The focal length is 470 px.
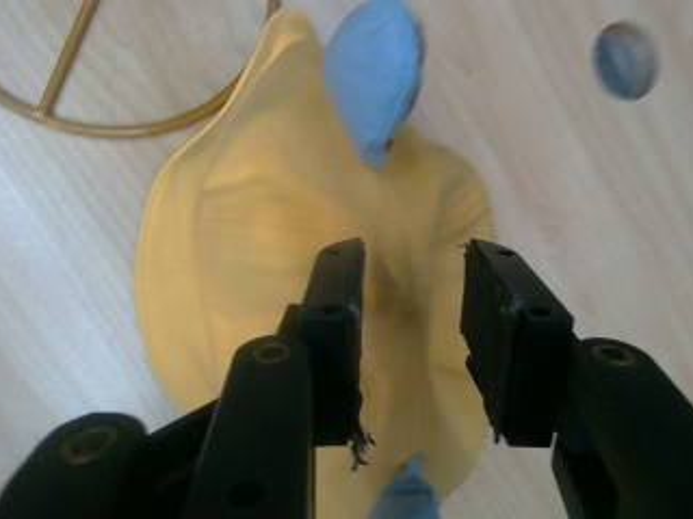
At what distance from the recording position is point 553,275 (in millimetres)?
281

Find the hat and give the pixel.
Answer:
(234, 249)

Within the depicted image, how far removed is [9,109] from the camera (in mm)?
219

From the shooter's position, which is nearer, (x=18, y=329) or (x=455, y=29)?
(x=18, y=329)

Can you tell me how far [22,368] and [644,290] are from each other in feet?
1.150

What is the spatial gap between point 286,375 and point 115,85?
0.217m

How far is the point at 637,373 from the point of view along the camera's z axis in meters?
0.064

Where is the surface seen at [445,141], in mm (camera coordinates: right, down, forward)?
(56, -67, 266)

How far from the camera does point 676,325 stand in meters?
0.301

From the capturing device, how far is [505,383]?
0.077 m

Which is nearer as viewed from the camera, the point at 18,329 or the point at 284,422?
the point at 284,422

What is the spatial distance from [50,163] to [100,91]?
0.041 meters

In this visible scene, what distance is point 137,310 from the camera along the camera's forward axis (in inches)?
8.90

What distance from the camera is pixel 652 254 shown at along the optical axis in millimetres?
296

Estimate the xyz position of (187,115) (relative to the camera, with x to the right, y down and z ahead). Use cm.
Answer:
(-7.8, -7.1, 23.4)

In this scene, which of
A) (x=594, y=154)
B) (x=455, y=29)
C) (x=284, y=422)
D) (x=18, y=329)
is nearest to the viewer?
(x=284, y=422)

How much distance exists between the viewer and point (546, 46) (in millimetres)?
279

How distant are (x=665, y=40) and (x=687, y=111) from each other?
0.161 ft
